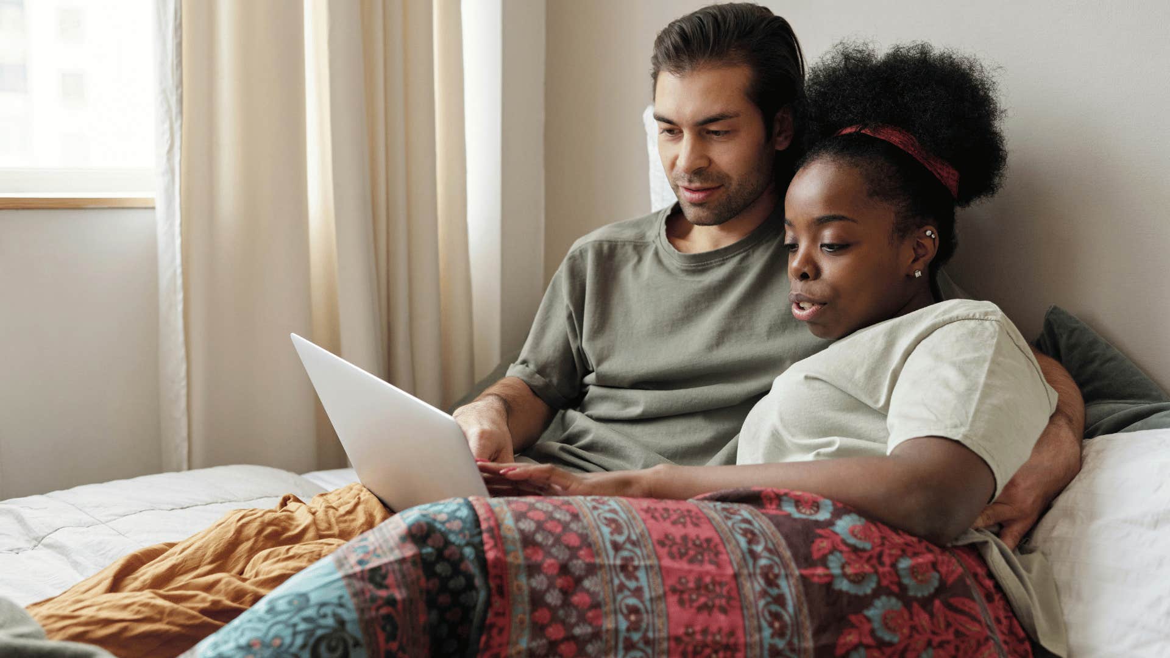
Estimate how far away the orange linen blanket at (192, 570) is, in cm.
90.4
